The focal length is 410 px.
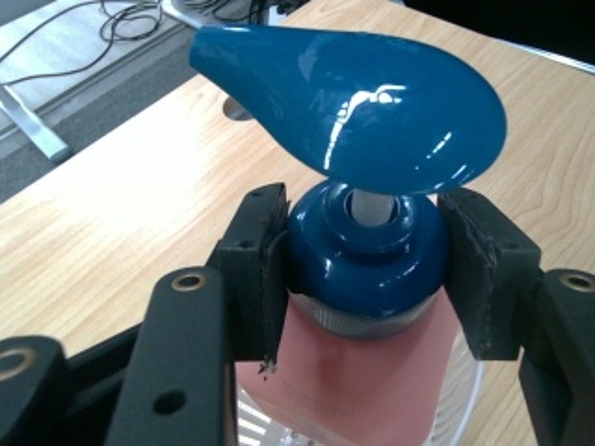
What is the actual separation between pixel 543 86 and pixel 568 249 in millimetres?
195

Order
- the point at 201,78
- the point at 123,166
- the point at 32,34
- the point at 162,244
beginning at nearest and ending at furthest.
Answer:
the point at 162,244 < the point at 123,166 < the point at 201,78 < the point at 32,34

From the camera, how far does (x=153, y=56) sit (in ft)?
5.574

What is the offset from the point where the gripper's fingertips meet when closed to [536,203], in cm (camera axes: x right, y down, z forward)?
(17.6, -1.8, 20.4)

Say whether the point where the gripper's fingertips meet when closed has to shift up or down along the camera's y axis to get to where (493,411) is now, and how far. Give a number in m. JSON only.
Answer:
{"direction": "down", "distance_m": 0.114}

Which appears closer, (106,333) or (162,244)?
(106,333)

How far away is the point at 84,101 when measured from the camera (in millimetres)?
1585

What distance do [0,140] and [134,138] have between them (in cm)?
136.7

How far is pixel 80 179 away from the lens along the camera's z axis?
1.319ft

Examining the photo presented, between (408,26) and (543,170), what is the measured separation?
9.89 inches

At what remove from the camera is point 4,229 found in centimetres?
37.8

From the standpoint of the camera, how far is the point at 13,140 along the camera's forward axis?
1492mm

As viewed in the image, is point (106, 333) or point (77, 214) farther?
point (77, 214)

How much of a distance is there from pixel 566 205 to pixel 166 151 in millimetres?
365

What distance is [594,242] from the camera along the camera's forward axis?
288mm

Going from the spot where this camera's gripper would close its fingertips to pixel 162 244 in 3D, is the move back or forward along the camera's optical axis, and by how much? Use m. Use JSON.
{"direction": "forward", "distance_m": 0.236}

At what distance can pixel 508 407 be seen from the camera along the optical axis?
0.237m

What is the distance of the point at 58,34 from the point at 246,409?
6.819ft

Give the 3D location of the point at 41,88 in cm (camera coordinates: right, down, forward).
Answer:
(-96.4, -51.2, 162.3)

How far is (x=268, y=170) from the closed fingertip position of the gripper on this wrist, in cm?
27.4

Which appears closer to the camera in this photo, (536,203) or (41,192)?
(536,203)

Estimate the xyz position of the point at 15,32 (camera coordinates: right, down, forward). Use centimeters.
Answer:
(-122.5, -83.5, 188.5)

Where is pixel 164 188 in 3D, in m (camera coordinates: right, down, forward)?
(-0.120, -0.031, 0.380)

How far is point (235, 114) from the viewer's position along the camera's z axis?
426 mm

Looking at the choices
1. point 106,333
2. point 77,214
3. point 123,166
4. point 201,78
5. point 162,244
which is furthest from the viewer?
point 201,78

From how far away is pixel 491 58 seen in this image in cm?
42.3

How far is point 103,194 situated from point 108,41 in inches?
65.52
